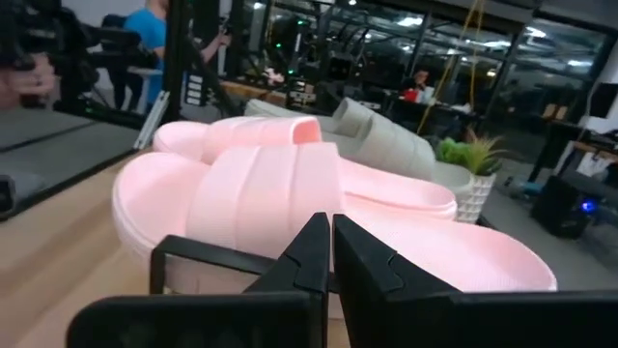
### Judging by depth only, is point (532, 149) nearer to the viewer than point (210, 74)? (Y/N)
N

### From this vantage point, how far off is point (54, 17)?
0.67 m

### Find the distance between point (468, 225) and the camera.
0.21 m

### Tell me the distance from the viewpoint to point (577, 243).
2.95 m

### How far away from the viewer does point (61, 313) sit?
0.28 m

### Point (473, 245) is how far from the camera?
0.20 m

